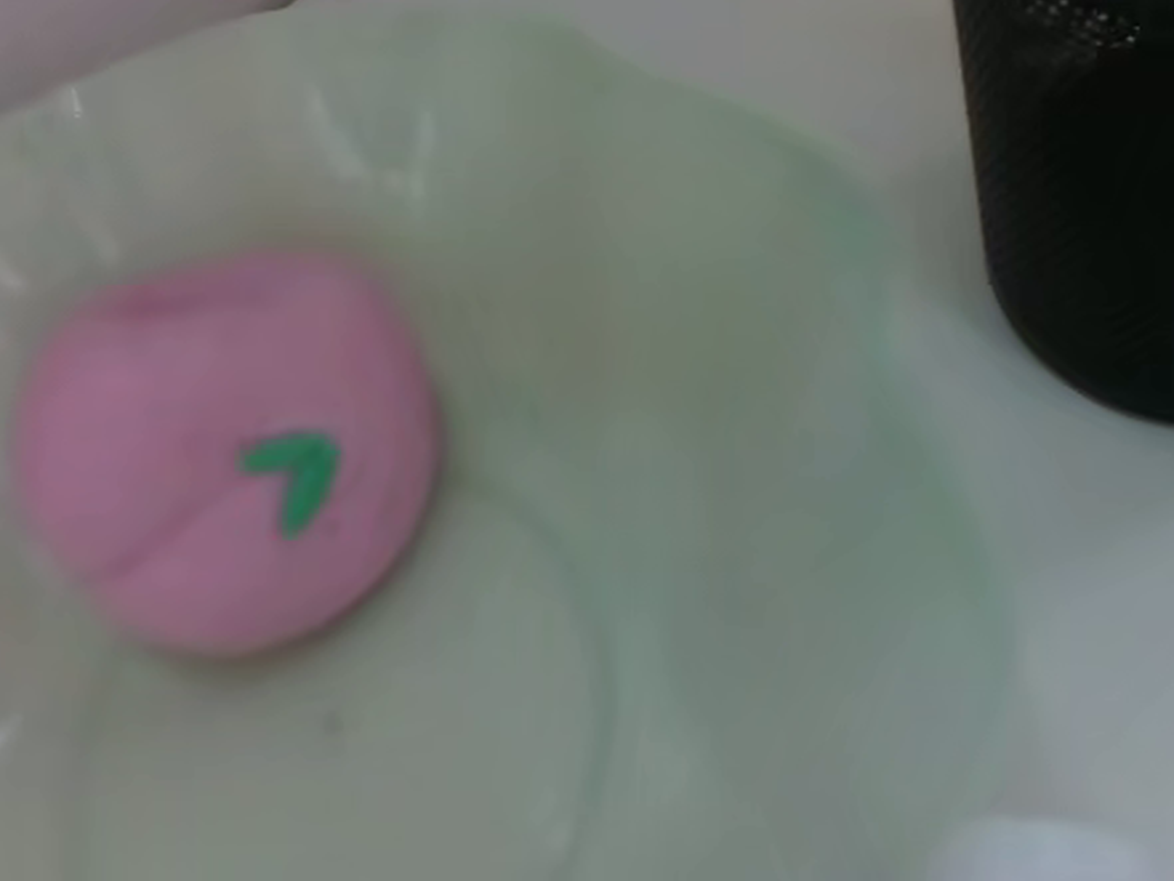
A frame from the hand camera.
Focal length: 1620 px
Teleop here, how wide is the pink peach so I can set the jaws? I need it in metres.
0.064
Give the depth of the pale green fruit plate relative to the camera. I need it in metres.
0.283
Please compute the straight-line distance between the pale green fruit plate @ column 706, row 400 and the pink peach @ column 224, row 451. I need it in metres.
0.081
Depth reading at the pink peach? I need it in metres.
0.246
